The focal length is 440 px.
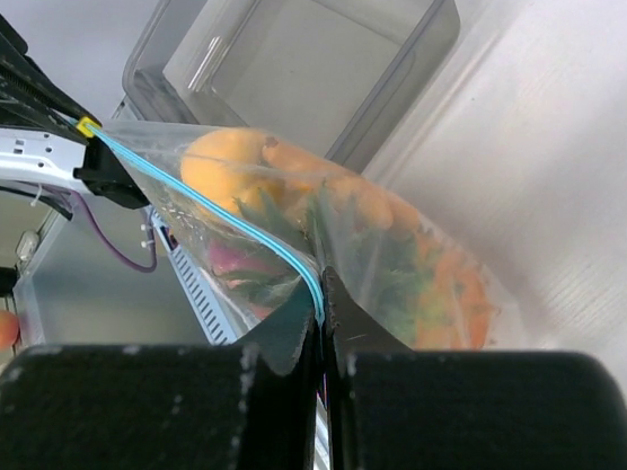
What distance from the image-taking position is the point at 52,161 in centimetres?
49.1

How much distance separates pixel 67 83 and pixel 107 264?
1.068ft

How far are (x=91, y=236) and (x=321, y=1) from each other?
1.766 ft

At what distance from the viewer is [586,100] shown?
1.095 ft

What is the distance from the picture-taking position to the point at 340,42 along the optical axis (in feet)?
1.64

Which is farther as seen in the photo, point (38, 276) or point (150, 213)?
point (38, 276)

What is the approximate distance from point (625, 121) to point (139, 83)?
626 millimetres

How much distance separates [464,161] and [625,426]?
37.8 cm

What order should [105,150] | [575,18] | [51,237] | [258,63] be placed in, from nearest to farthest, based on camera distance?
[575,18]
[105,150]
[258,63]
[51,237]

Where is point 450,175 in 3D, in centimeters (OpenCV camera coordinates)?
(12.2, -5.3, 39.0)

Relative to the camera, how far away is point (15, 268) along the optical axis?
932 mm

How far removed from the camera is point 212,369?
3.5cm

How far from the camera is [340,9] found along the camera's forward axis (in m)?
0.51

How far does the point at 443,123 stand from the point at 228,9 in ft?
1.35

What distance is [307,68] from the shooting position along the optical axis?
1.716 feet

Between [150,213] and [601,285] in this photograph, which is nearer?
[601,285]

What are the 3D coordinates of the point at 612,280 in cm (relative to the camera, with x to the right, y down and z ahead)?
(21.0, 3.2, 30.2)

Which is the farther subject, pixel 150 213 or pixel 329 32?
pixel 150 213

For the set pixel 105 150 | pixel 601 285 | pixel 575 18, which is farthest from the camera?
pixel 105 150

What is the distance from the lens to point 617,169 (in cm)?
31.2

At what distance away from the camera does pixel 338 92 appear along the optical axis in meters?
0.49

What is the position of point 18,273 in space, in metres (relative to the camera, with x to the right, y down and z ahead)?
(-0.613, 0.080, 0.921)

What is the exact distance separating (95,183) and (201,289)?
17.4cm
